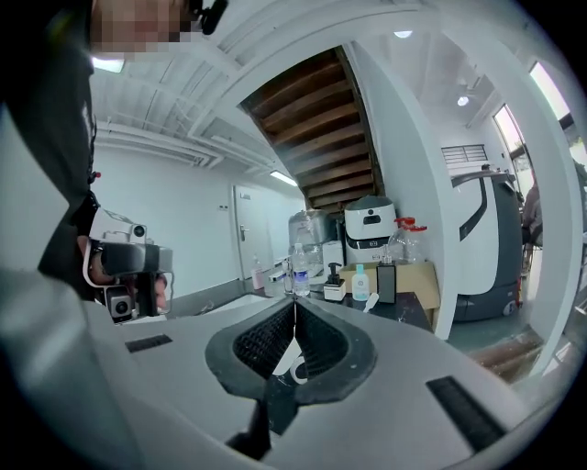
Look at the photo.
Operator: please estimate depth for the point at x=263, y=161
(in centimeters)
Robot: 268.4 cm
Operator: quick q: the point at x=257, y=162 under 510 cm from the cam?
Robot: Yes
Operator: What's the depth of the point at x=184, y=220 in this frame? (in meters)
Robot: 1.855 m
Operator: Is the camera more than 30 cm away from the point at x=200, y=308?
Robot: Yes
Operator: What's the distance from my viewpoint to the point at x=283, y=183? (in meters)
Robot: 4.104 m
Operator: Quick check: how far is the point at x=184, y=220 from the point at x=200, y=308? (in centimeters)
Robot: 199.6 cm
